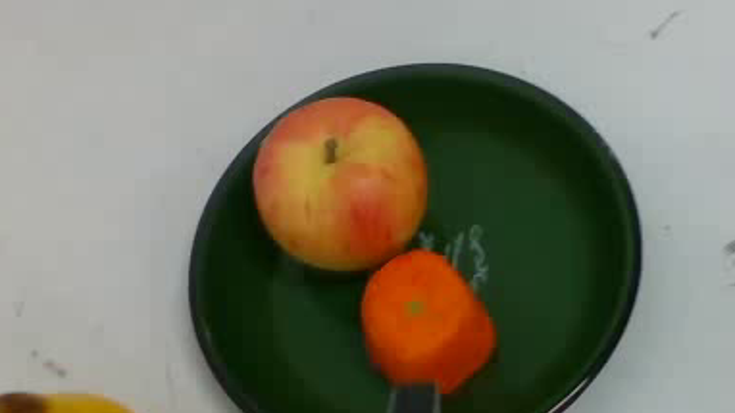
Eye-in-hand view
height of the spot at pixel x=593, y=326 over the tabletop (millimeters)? about 17 mm
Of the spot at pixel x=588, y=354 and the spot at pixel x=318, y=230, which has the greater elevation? the spot at pixel x=318, y=230
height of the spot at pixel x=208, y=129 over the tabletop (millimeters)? about 0 mm
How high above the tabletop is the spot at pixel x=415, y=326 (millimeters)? about 49 mm
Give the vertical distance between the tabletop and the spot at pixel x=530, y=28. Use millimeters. about 0 mm
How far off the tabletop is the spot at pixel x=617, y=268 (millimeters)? about 24 mm
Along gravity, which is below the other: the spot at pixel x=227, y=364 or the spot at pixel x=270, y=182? the spot at pixel x=227, y=364
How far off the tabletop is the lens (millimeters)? about 519 mm
